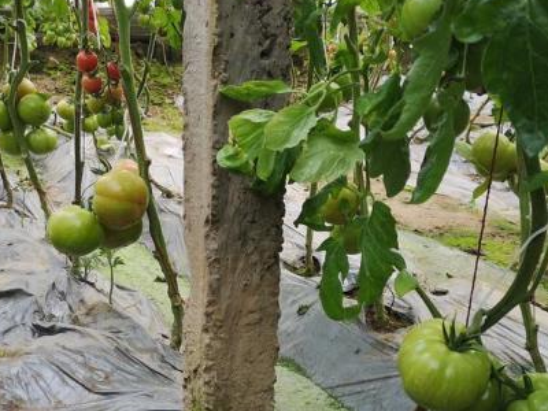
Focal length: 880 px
Is it the case that the point at <289, 132> lies farther from the camera than the green tomato at <441, 369>?
=> Yep.
For my depth test, please say which of the point at <258, 303> and the tomato cluster at <485, 404> is the farther object.
=> The point at <258, 303>.
How far is the tomato cluster at <485, 404> away from the green tomato at <441, 369> (centimeters)? A rough figure will do.
=> Best guess: 8 cm.
What's the camera depth reading for the point at <69, 232> (centimeters)? A rough figure will do.
=> Roughly 96 cm.
Along the viewing direction, how far away is the point at <256, 304> (centimeters)? A rough figure will do.
=> 103 cm.
Straight-line distance, the point at <289, 132> to the point at <256, 304> (centimeters)? A rough figure will do.
=> approx 29 cm
